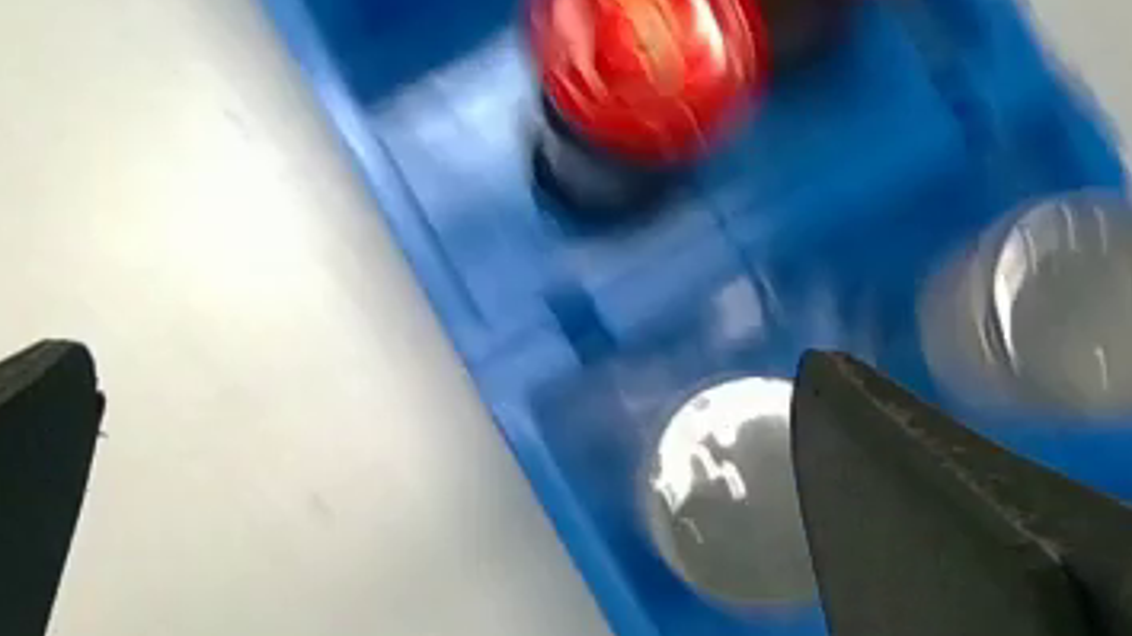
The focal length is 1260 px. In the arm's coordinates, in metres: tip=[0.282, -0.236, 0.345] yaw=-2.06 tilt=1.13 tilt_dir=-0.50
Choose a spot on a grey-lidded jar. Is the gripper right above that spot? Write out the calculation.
Grey-lidded jar: pixel (1076, 311)
Spot straight below the gripper: (446, 491)
Offset right in the image ≈ 0.169 m
Offset up in the image ≈ 0.041 m
Image right, in the arm's axes = (cos(yaw), sin(yaw)) = (cos(-2.06), sin(-2.06)) = (-0.470, -0.883)
Image up, in the arm's axes = (-sin(yaw), cos(yaw)) = (0.883, -0.470)
Move = offset right × image right + offset up × image up = 0.169 × (-0.470, -0.883) + 0.041 × (0.883, -0.470) = (-0.043, -0.168) m
Target = tip + move = (0.282, -0.236) + (-0.043, -0.168) = (0.239, -0.404) m
Length of the move = √((-0.043)² + (-0.168)²) = 0.173 m
Lined up (within 0.02 m)? 0.173 ≥ 0.02, so no
